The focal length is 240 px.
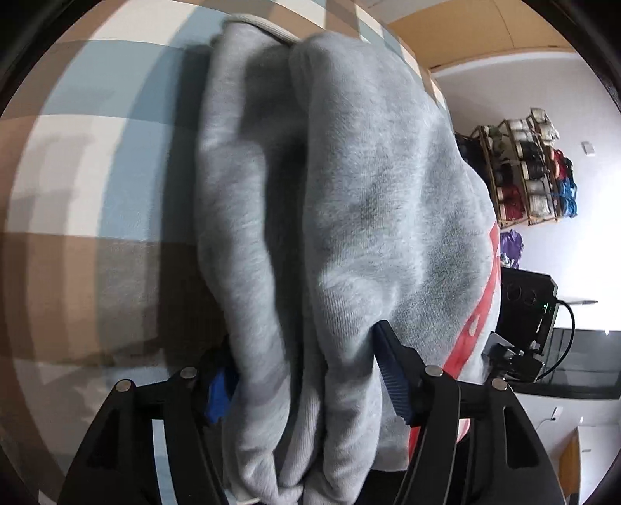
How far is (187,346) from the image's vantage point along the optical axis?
100mm

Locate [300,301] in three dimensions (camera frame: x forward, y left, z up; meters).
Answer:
(0.104, 0.003, -0.015)

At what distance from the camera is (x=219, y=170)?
8.6 cm

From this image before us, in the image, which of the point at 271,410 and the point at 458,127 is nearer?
the point at 271,410

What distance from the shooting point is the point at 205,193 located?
0.284 feet

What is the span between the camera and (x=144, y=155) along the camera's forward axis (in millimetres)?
80

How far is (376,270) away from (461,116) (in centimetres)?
196.2

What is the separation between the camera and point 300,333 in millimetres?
106

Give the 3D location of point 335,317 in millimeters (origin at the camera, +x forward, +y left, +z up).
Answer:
(95, -11, -21)

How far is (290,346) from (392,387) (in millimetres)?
48

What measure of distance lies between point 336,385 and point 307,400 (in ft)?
0.05

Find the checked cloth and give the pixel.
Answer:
[89,163]

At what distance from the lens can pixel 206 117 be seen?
0.282ft

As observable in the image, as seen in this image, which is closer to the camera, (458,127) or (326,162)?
(326,162)

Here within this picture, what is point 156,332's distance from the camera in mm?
90

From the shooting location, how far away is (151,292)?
0.09 metres
